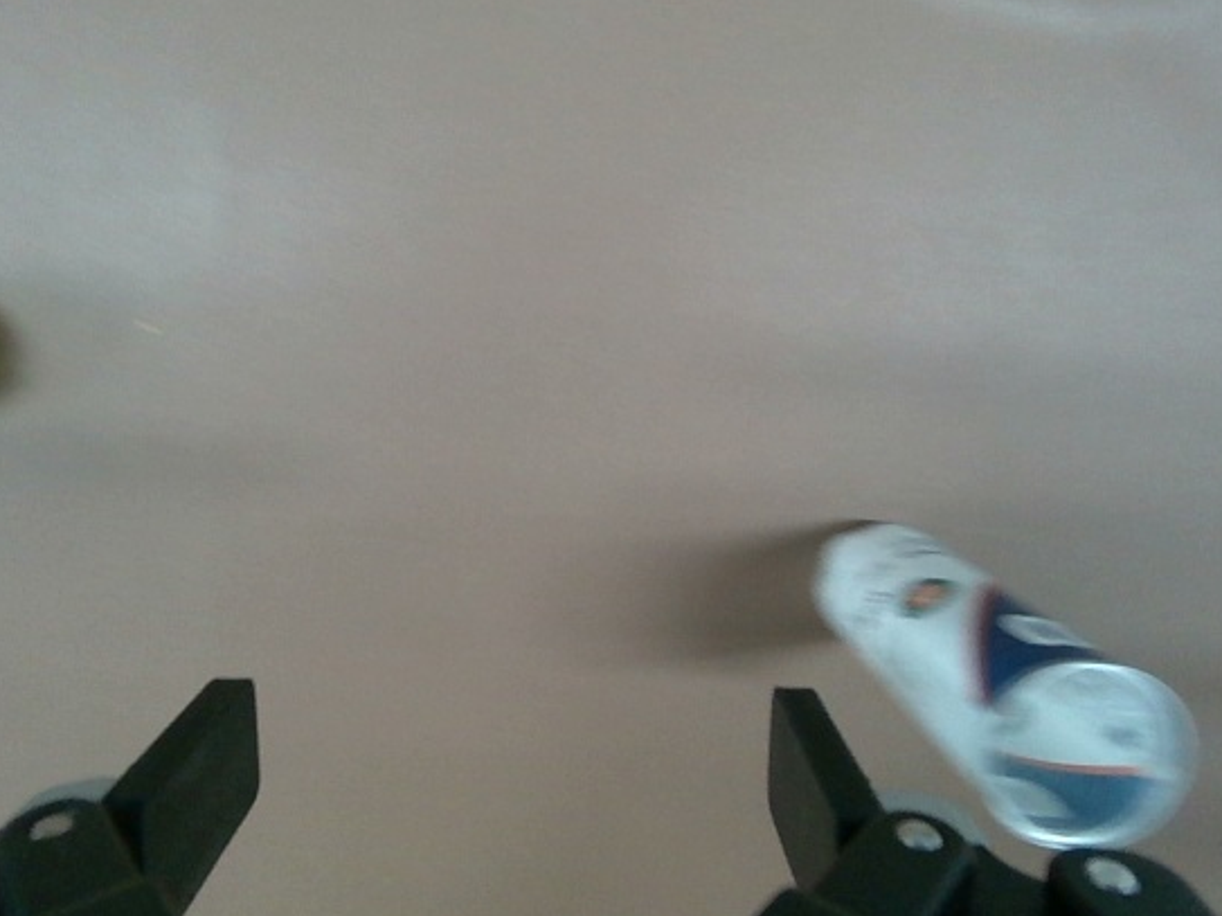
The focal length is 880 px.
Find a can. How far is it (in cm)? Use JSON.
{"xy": [1070, 739], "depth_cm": 33.7}
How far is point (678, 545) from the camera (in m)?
0.524
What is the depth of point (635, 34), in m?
0.481
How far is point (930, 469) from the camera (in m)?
0.523
